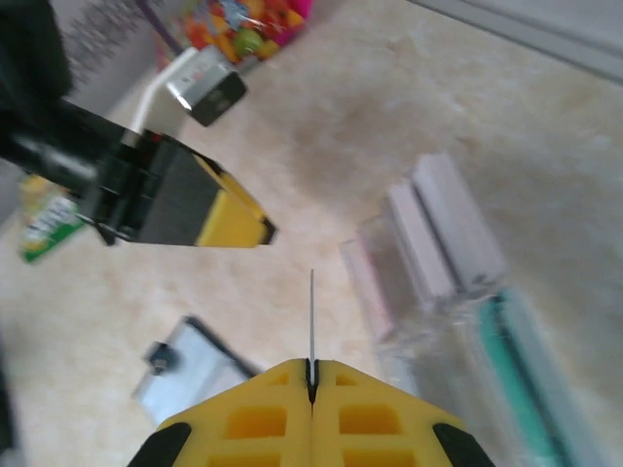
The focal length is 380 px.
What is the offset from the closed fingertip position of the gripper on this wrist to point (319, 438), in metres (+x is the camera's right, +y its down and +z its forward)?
(0.001, -0.004, -0.034)

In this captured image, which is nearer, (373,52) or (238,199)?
(238,199)

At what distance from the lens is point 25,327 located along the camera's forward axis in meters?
0.532

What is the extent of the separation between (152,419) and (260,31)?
0.477 m

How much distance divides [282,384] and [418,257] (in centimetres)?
18.0

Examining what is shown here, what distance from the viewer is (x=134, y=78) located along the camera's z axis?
0.657 m

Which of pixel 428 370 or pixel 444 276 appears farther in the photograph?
pixel 428 370

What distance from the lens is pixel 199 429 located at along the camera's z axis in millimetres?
61

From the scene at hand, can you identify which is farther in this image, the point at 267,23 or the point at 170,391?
the point at 267,23

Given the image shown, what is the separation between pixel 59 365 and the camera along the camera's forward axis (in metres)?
0.479

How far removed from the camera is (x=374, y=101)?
1.389 ft

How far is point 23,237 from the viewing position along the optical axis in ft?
1.904

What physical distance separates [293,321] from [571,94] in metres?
0.326

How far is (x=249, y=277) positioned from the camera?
40.9 cm

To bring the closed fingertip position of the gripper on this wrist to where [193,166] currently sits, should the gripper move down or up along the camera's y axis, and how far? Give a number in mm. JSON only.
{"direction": "up", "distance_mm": 75}

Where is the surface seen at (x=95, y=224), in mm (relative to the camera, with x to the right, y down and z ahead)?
(-125, -8, 219)

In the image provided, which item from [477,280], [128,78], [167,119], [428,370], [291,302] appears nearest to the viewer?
[477,280]

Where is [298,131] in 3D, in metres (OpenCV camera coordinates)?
(-0.016, -0.125, 0.453)

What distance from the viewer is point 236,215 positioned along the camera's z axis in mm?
222

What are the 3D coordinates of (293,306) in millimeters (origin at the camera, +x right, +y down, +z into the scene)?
(-18, 68, 376)

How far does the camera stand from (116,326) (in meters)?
0.463

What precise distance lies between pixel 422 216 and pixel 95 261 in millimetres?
459

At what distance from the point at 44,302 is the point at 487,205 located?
0.580 m

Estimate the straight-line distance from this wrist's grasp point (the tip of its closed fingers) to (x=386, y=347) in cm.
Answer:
24.8

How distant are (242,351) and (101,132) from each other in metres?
0.236

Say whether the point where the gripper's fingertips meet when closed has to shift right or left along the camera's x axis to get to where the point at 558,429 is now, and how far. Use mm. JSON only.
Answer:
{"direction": "right", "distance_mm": 112}

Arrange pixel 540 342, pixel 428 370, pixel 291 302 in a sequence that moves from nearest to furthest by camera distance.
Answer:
pixel 540 342, pixel 428 370, pixel 291 302
